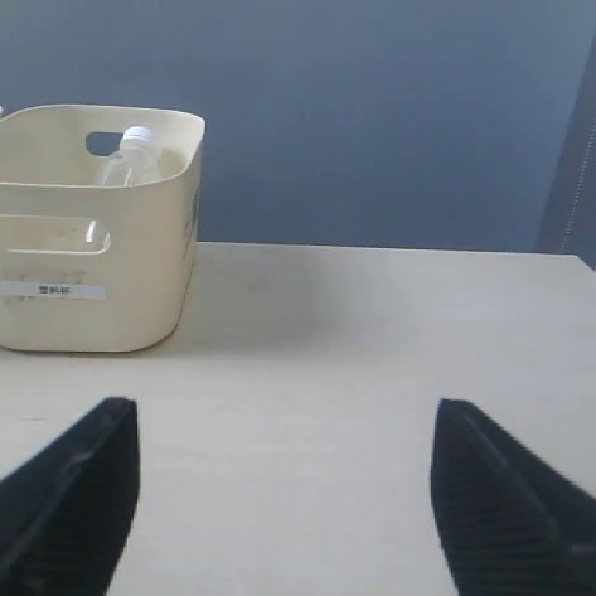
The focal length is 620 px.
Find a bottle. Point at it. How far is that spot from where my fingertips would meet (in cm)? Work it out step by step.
Where the fingertips would meet: at (289, 440), depth: about 12.0 cm
Bottle: at (134, 164), depth: about 60.5 cm
Ahead = object depth - fingertip depth = 60.5 - 12.0 = 48.5 cm
Right of the fingertips: about -15.4 cm
Down from the fingertips: about -14.0 cm
Distance = sqrt(ahead^2 + right^2 + down^2) = sqrt(48.5^2 + (-15.4)^2 + (-14.0)^2) = 52.8 cm
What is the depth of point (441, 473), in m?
0.114
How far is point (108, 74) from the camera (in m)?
0.895
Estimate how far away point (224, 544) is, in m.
0.334
